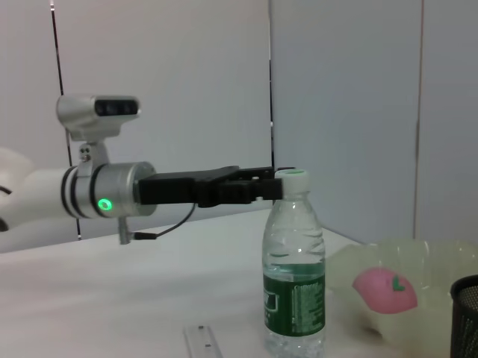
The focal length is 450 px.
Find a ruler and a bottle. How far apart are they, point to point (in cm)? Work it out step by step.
Ruler: at (202, 343), depth ≈ 47.1 cm
Bottle: at (293, 242), depth ≈ 40.8 cm
Gap across the image ≈ 14.3 cm
Depth gap = 47.1 - 40.8 = 6.3 cm
Total distance = √(gap across the image² + depth gap²) = √(14.3² + 6.3²) = 15.6 cm
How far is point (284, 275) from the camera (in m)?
0.41
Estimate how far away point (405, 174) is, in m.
0.65
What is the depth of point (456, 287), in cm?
34.0
